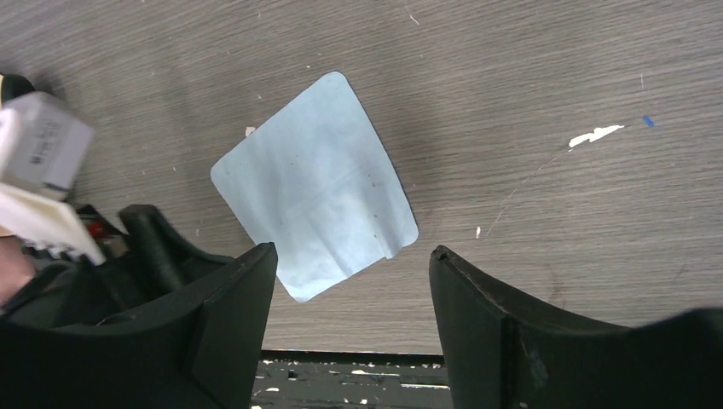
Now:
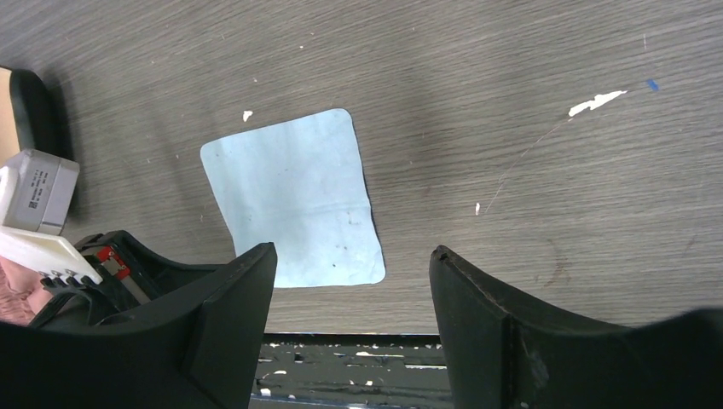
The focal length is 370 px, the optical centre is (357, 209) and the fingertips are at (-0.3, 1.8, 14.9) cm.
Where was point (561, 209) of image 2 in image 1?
[559, 235]
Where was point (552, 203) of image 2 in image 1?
[550, 229]
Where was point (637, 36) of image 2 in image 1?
[634, 75]
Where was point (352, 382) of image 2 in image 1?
[346, 400]
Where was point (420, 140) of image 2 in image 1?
[424, 163]
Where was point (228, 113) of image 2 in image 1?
[230, 128]
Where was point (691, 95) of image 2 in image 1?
[684, 133]
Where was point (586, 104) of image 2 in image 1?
[585, 136]
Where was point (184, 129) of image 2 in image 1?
[183, 142]
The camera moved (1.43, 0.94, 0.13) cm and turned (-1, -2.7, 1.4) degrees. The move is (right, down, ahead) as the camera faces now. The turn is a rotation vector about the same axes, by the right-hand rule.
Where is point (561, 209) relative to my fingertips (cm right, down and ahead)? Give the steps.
In image 1: (559, 235)
Lens distortion: small
Corrected for the turn = (559, 235) rotated by (1, 2.7, -1.4) degrees = (583, 224)
Parallax in x = 583 - 561 = 22 px
Pixels from centre = 583 - 357 = 226 px
Depth = (focal length · move right - pixels from centre · move ahead) / parallax = (370 · 1.43 - 226 · 0.13) / 22 = (529.1 - 29.38) / 22 = 499.72 / 22 = 22.7 cm
Right of the camera ≈ 12.7 cm
Down from the camera ≈ 0.0 cm
Offset = (right, down, depth) - fingertips = (12.7, 0.0, 22.7) - (-0.3, 1.8, 14.9) = (13.0, -1.8, 7.8) cm
Would the fingertips close on that exact spot? no
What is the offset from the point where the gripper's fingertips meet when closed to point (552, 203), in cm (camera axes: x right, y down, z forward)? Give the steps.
In image 1: (550, 229)
Lens distortion: small
Corrected for the turn = (550, 229) rotated by (1, 2.7, -1.4) degrees = (573, 218)
Parallax in x = 573 - 552 = 21 px
Pixels from centre = 573 - 357 = 216 px
Depth = (focal length · move right - pixels from centre · move ahead) / parallax = (370 · 1.43 - 216 · 0.13) / 21 = (529.1 - 28.08) / 21 = 501.02 / 21 = 23.9 cm
Right of the camera = (x - centre x) · depth / focal length = (552 - 357) · 23.9 / 370 = 12.6 cm
Down from the camera = (y - centre y) · depth / focal length = (203 - 209) · 23.9 / 370 = -0.4 cm
Offset = (right, down, depth) - fingertips = (12.6, -0.4, 23.9) - (-0.3, 1.8, 14.9) = (12.9, -2.2, 9.0) cm
Would the fingertips close on that exact spot? no
